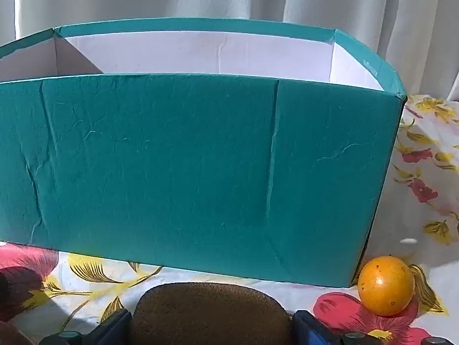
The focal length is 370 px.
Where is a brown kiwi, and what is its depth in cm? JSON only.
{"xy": [211, 338], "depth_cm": 11.7}
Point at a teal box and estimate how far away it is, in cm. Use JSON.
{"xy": [209, 145], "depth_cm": 15.0}
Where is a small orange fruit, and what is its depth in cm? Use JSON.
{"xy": [385, 282], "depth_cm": 16.3}
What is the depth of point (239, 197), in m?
0.164
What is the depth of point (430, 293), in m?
0.185
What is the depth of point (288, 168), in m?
0.151
